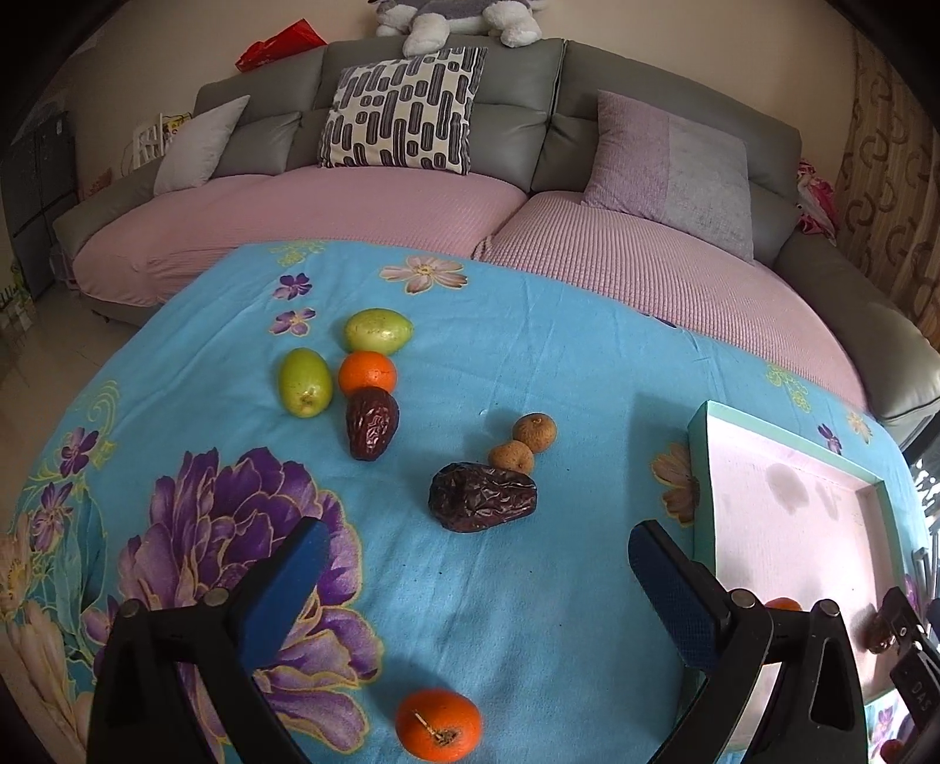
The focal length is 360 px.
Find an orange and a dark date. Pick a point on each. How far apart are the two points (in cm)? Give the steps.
Orange: at (363, 367), depth ≈ 22.0 cm
Dark date: at (471, 497), depth ≈ 16.9 cm
Difference across the image ≈ 9.8 cm
Depth difference = 22.0 - 16.9 = 5.1 cm
Total distance = √(difference across the image² + depth difference²) = √(9.8² + 5.1²) = 11.0 cm
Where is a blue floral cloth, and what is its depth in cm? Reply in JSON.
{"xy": [177, 471], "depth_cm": 17.3}
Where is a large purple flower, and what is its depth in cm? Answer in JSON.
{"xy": [217, 520], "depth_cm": 16.2}
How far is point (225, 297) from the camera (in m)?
0.29
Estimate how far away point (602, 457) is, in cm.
22.6
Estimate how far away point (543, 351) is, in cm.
28.7
